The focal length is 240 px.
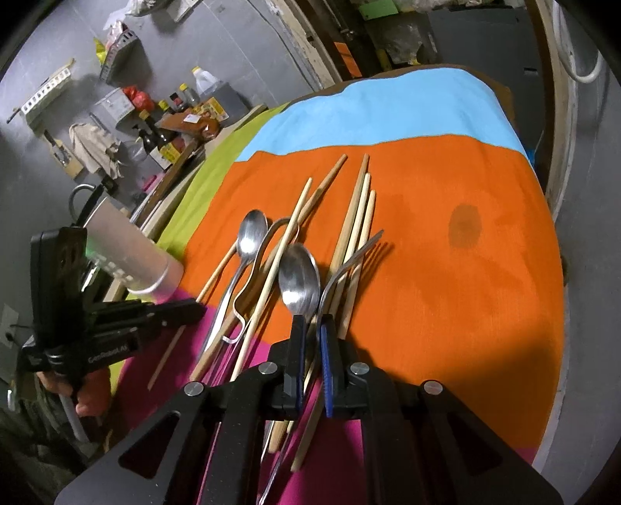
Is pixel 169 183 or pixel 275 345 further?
pixel 169 183

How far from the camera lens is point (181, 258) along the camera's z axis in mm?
279

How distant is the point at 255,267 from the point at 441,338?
0.424 feet

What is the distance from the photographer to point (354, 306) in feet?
0.422

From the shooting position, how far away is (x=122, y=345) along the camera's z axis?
12.1 centimetres

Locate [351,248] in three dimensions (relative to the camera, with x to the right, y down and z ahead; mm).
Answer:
(27, -7, 148)

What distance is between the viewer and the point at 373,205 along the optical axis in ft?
0.533

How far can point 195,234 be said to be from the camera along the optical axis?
11.28 inches

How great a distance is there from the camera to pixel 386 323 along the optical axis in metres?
0.113

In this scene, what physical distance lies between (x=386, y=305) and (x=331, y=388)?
0.201 feet

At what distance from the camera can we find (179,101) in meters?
0.676

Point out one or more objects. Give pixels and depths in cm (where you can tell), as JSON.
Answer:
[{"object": "fork", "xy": [349, 264]}, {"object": "steel spoon", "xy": [299, 280], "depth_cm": 13.3}]

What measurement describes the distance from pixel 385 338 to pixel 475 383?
51 mm

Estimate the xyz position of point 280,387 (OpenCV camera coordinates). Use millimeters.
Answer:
(-10, 44, 73)

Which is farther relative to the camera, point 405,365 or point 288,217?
point 288,217

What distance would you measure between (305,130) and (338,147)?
8.2 centimetres

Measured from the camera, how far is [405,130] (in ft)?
0.604
